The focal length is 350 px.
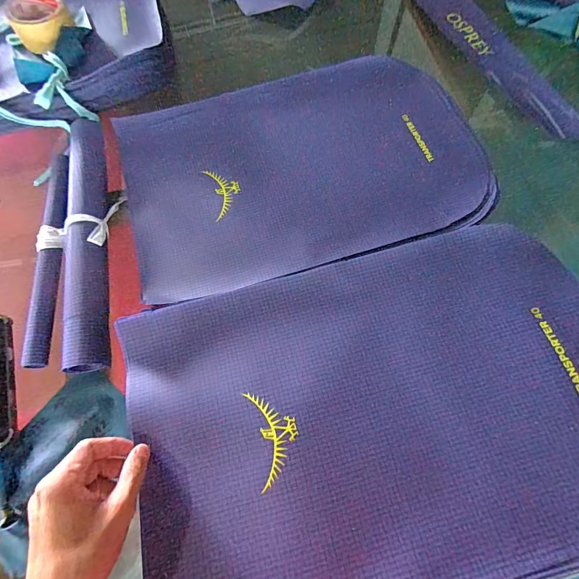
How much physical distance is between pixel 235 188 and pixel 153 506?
0.407 meters

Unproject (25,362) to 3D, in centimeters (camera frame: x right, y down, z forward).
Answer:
(-32.2, 8.9, 42.6)

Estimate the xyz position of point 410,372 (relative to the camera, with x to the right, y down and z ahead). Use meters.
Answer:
(0.152, 0.104, 0.439)

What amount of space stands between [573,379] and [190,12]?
2.849 ft

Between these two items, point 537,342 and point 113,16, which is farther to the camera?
point 113,16

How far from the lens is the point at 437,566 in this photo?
36.6 cm

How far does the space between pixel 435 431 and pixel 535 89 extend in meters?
0.593

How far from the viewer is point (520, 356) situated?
1.285 feet

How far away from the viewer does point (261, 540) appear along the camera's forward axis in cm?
36.7

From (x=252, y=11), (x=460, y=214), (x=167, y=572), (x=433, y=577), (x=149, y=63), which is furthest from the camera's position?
(x=252, y=11)

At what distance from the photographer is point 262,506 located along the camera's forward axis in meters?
0.382

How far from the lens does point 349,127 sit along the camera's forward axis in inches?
21.98

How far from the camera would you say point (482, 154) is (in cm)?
52.0

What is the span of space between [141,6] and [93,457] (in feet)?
2.465

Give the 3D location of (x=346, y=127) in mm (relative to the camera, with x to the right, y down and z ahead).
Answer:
(91, -259, 557)

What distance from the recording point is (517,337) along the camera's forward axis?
392mm

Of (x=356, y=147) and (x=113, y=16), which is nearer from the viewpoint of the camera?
(x=356, y=147)

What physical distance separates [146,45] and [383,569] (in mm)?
832

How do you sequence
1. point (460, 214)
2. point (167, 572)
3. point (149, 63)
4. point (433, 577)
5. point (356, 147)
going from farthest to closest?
1. point (149, 63)
2. point (356, 147)
3. point (460, 214)
4. point (433, 577)
5. point (167, 572)

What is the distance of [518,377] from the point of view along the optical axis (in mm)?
390

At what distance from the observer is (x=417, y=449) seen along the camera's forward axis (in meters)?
0.415
